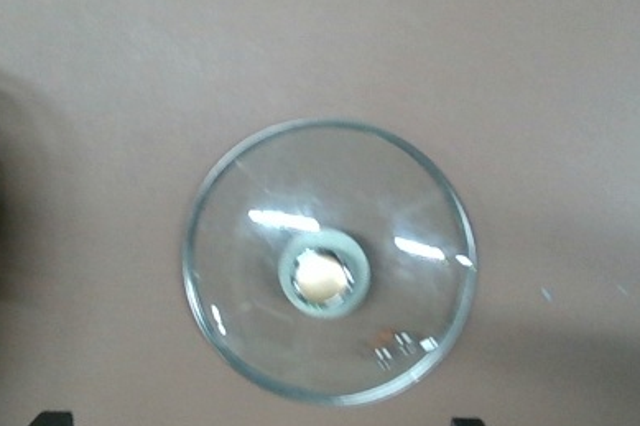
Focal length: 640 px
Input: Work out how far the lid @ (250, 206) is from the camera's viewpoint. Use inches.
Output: 21.2in.
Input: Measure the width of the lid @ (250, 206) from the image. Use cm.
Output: Just about 24.6cm.
